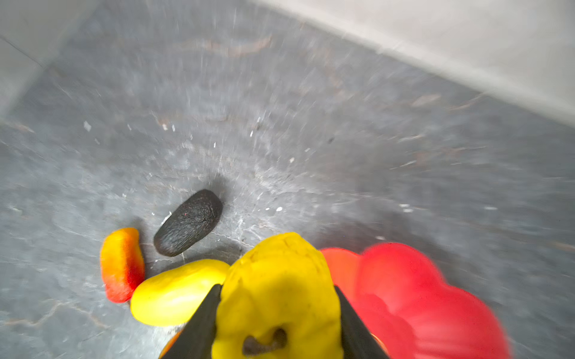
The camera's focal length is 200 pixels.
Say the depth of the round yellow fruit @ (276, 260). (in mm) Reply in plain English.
The round yellow fruit @ (276, 260) sits 76 mm from the camera.
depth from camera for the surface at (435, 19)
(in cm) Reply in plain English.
The surface at (435, 19) lies at roughly 28 cm from the camera.
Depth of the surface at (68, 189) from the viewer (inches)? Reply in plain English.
The surface at (68, 189) has a depth from the camera of 12 in.
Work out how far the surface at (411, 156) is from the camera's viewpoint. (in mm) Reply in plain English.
The distance from the camera to the surface at (411, 156) is 288 mm.
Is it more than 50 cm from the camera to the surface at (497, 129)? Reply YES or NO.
NO
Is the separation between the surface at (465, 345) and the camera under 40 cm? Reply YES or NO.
YES
